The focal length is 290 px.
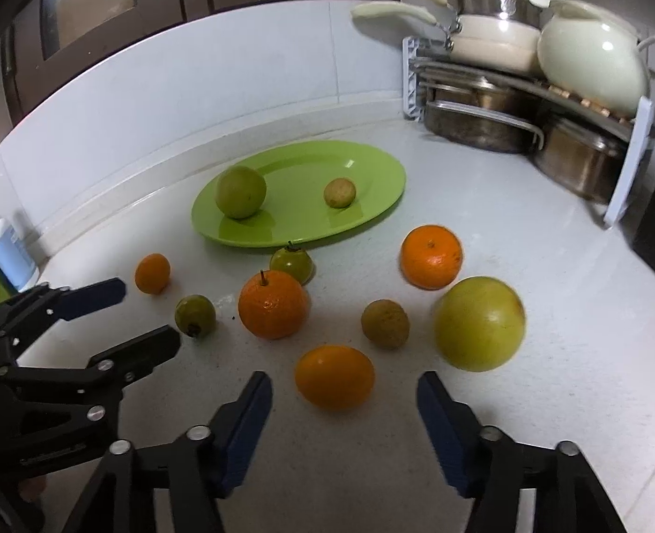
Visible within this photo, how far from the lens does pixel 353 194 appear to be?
24.7 cm

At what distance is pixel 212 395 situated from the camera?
0.480 ft

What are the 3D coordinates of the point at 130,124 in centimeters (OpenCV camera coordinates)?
(-29.7, -22.2, 32.1)

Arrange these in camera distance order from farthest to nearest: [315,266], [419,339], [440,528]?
[315,266] > [419,339] > [440,528]

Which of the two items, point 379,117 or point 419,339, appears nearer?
point 419,339

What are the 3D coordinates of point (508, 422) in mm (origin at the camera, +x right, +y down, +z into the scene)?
(94, 79, 111)

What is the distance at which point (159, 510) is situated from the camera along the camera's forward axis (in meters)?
0.09

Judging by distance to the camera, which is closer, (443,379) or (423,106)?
(443,379)

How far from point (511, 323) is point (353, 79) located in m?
0.47

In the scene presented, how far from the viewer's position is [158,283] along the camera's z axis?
207mm

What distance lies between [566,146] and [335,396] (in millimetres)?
393

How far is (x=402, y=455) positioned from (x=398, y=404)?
0.03 metres

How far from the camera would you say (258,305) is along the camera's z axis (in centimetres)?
15.2

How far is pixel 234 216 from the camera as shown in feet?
0.83

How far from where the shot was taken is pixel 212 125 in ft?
1.27

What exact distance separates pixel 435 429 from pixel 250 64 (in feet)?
1.56

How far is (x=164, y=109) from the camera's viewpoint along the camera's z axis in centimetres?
33.5
